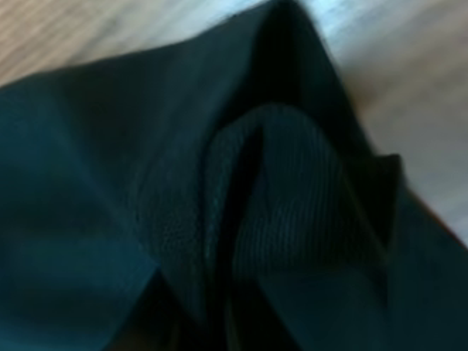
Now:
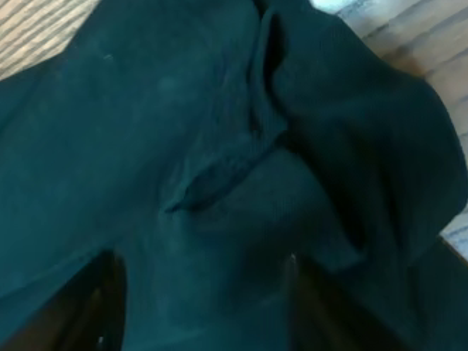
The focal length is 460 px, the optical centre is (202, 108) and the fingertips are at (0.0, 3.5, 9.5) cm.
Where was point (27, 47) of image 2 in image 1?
[42, 25]
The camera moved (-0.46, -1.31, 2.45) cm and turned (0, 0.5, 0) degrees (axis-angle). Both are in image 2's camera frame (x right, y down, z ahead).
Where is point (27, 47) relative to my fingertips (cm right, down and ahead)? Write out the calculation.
Match in image 1: (42, 25)
Lens distortion: small
Corrected for the turn = (42, 25) rotated by (0, -0.5, 0) degrees = (37, 25)
Shift in y = 25 - 47 = -22 px
Pixels from centre = 25 - 108 = -83 px
Depth = (focal length × move down - pixels from centre × move ahead) / shift = (460 × (-1.31) - (-83) × 2.45) / (-22) = (-602.6 - (-203.35)) / (-22) = -399.25 / (-22) = 18.1 cm
Right of the camera = (x - centre x) × depth / focal length = (27 - 202) × 18.1 / 460 = -6.9 cm
Down from the camera = (y - centre y) × depth / focal length = (47 - 108) × 18.1 / 460 = -2.4 cm
Offset = (right, down, depth) - fingertips = (-6.9, -2.4, 18.1) - (0.0, 3.5, 9.5) = (-6.9, -5.9, 8.6) cm
If I closed now, would that point be between the fingertips? no
